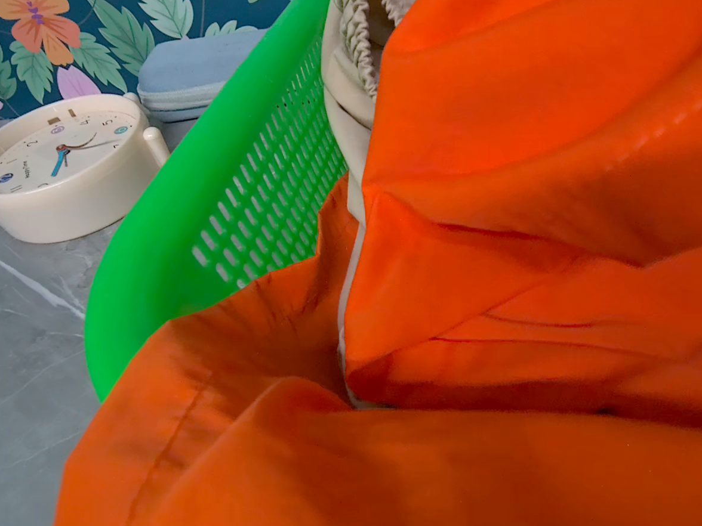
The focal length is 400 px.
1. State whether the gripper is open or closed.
No gripper fingers are clearly visible in the photo, so I can't tell whether it is open or closed.
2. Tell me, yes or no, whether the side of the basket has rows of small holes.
Yes, the side of the basket has rows of small holes.
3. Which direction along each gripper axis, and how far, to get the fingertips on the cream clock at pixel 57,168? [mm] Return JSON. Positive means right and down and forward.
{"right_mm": -215, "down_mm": -36, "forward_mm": 231}
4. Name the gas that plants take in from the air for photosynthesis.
Carbon dioxide
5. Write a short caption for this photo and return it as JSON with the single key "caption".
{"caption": "Orange fabric draped over a green plastic basket beside a round clock on a grey surface"}
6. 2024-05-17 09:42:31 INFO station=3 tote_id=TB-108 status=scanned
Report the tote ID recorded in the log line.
The tote ID is TB-108.
